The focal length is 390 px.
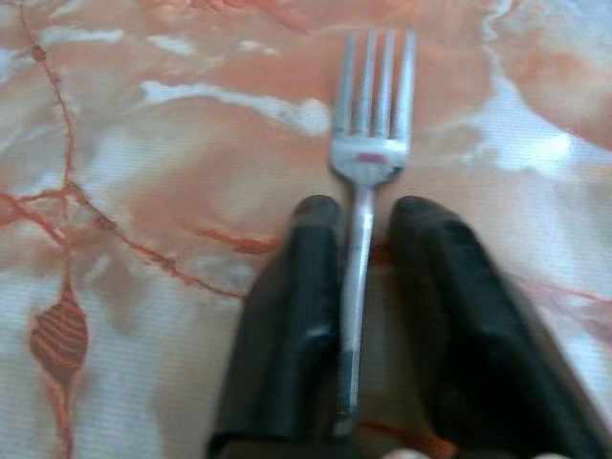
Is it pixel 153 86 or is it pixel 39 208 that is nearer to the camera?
pixel 39 208

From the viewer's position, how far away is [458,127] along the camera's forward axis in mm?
118

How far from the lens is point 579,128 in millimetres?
117

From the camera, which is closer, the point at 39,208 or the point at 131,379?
the point at 131,379

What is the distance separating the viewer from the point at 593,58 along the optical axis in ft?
0.437

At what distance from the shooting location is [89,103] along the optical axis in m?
0.138

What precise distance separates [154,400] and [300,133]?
0.268ft

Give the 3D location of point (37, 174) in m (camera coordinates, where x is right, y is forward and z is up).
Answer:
(-0.084, 0.121, 0.016)

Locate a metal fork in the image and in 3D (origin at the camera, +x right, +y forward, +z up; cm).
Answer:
[370,150], at (2.0, 11.8, 2.3)

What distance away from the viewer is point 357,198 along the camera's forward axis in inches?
4.49

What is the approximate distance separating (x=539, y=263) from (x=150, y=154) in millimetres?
115

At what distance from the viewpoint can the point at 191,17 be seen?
0.540 ft

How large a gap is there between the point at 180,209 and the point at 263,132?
0.117ft

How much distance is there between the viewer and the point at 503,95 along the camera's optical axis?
0.127 meters

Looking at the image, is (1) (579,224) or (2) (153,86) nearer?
(1) (579,224)

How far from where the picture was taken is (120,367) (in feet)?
0.281

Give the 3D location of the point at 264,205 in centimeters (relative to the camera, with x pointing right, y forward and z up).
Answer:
(-1.1, 10.7, 0.5)

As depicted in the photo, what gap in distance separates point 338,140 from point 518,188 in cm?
5.4
